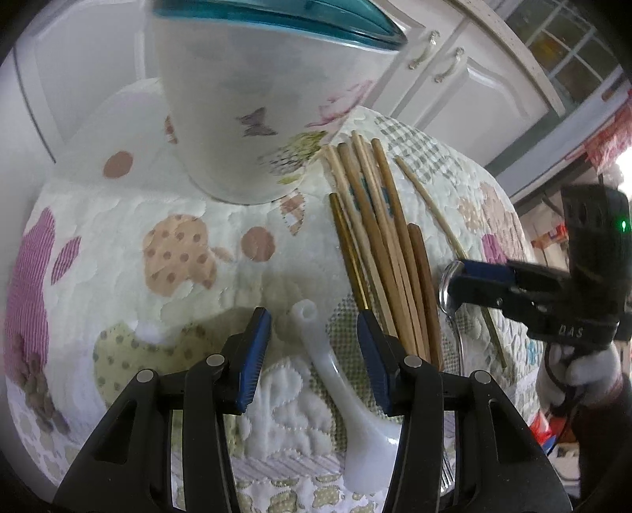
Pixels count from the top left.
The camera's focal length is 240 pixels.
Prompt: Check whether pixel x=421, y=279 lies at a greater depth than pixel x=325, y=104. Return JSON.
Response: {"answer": true}

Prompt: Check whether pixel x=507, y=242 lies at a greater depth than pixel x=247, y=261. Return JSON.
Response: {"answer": true}

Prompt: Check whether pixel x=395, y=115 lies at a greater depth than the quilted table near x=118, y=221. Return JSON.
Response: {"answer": true}

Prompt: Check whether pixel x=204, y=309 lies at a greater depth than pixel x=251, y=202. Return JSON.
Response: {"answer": false}

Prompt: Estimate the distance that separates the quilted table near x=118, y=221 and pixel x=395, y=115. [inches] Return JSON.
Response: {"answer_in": 22.1}

